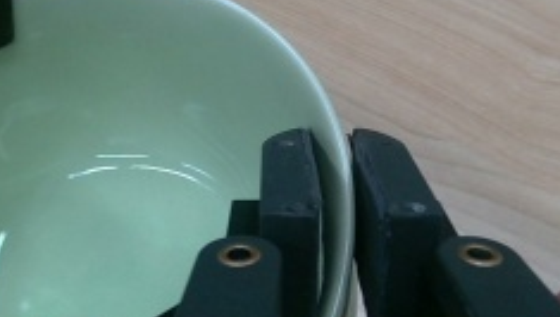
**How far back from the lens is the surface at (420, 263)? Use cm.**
7.3 centimetres

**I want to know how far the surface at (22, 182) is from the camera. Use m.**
0.157 metres

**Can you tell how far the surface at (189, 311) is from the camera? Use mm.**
58 millimetres

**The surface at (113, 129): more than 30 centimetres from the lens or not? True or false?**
false

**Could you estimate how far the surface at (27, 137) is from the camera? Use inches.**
6.0 inches

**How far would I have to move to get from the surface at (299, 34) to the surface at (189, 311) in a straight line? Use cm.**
21.7 centimetres

